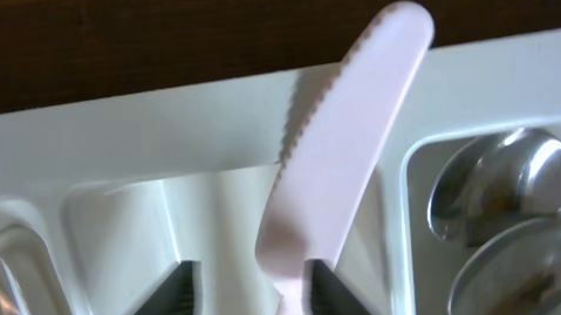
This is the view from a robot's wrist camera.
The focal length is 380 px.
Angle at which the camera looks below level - 75 degrees
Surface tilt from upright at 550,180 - 81 degrees
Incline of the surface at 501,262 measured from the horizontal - 6 degrees
